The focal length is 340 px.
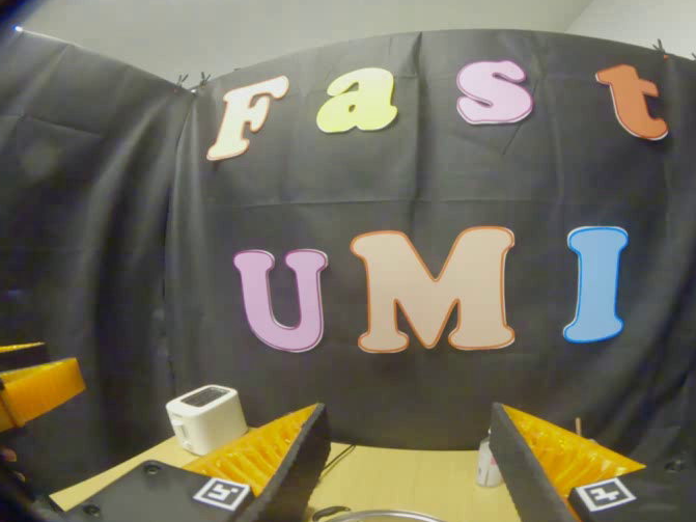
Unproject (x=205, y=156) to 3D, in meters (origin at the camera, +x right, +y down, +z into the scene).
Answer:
(-0.515, -0.409, 1.041)

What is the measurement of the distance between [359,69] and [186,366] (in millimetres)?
1211

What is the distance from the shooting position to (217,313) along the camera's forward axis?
95.6cm

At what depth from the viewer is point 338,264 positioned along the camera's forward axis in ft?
2.71

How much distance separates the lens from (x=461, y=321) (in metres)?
0.72

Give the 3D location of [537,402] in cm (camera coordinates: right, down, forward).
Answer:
(46.5, 41.3, 67.0)

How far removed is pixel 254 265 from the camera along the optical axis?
90.9 centimetres

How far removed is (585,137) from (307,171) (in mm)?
741

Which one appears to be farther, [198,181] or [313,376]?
[198,181]

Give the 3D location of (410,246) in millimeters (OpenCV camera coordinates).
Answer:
(144, -39, 762)

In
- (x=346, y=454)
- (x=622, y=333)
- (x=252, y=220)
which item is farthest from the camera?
(x=252, y=220)

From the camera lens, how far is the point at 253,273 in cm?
91.0

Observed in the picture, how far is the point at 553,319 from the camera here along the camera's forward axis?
25.75 inches

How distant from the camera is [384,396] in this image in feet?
2.60

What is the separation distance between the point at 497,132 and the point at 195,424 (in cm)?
110.9

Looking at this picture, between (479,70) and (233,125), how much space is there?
0.80 meters

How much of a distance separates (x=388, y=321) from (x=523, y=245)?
0.38 m

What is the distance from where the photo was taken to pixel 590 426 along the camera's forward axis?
0.61 m

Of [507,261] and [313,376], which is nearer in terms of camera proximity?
[507,261]

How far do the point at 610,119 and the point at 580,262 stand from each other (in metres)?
0.46

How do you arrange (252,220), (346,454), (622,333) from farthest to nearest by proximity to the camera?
(252,220), (346,454), (622,333)

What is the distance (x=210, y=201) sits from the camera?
1.00m

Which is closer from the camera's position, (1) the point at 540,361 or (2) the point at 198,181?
(1) the point at 540,361
